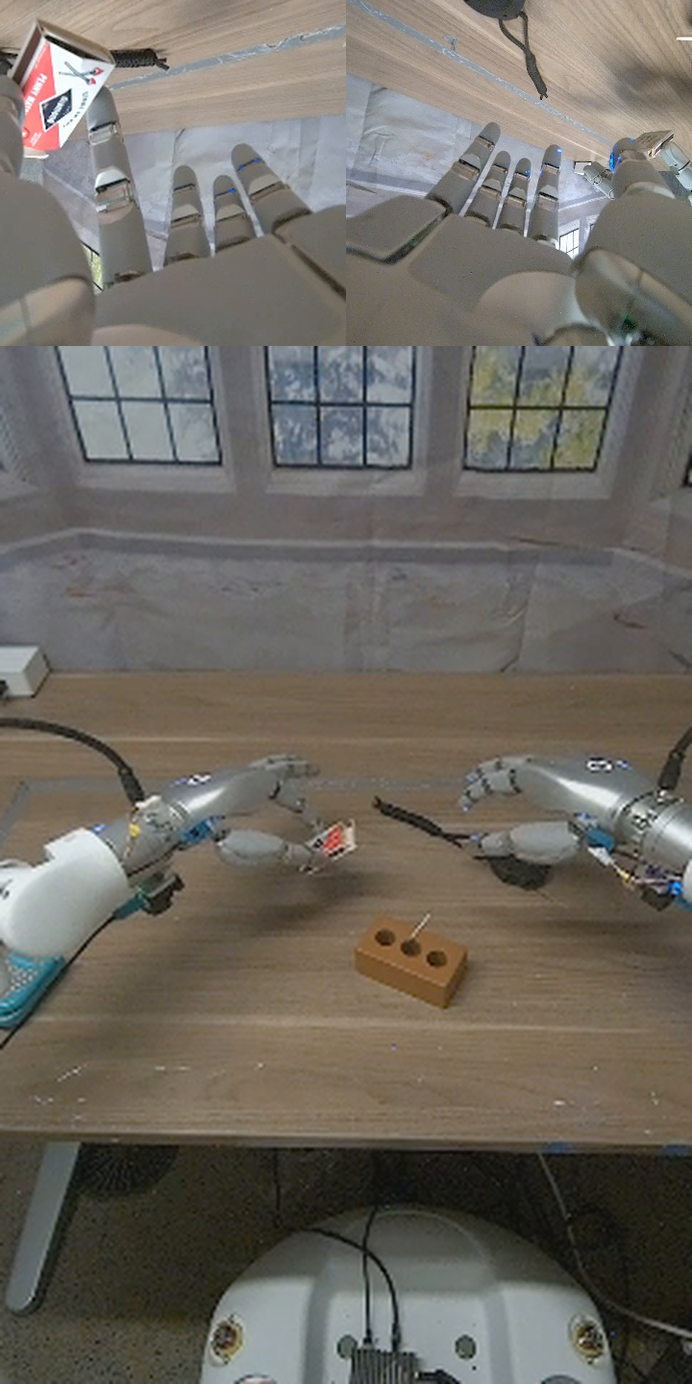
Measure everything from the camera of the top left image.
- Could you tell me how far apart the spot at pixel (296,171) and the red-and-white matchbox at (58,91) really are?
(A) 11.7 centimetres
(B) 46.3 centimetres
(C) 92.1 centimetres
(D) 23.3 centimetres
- (B) 46.3 centimetres
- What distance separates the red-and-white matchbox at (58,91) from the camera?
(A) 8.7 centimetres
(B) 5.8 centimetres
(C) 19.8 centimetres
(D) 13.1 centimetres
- (D) 13.1 centimetres
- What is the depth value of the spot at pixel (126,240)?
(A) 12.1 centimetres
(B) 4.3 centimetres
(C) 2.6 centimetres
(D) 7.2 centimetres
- (A) 12.1 centimetres
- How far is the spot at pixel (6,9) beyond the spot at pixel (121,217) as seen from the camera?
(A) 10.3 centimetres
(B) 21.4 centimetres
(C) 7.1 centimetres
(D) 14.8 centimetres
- (A) 10.3 centimetres
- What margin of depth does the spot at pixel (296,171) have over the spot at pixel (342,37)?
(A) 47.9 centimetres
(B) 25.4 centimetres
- (B) 25.4 centimetres
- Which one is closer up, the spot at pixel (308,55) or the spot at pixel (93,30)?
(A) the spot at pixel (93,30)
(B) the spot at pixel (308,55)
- (A) the spot at pixel (93,30)
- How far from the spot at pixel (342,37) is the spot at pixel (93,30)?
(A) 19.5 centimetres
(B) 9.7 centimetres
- (A) 19.5 centimetres
